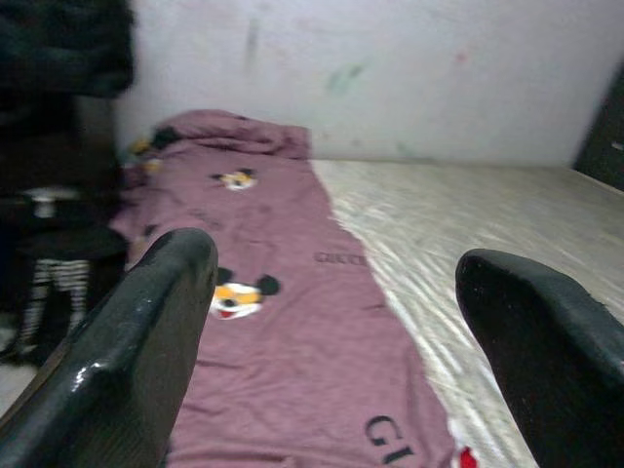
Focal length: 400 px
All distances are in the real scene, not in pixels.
Q: how far between the spot at pixel x=483, y=401 and the spot at pixel x=223, y=358
A rough figure will do.
A: ~379 mm.
Q: Give the depth of the spot at pixel x=122, y=58 relative to the camera. A rough figure will do.
A: ~843 mm.
Q: From the camera's point of view, how much farther is the spot at pixel x=49, y=164 than the spot at pixel x=483, y=401? A rough figure will do.
A: ~299 mm.
Q: Tell me the distance between the camera and the spot at pixel x=36, y=191. A rough figure will do.
A: ~896 mm.
Q: What depth would a depth sensor at the camera report for the spot at pixel x=32, y=239? A rough figure will do.
A: ~904 mm.
Q: What's the range from the camera to the spot at pixel x=223, y=358? A rough figure will do.
A: ~557 mm.
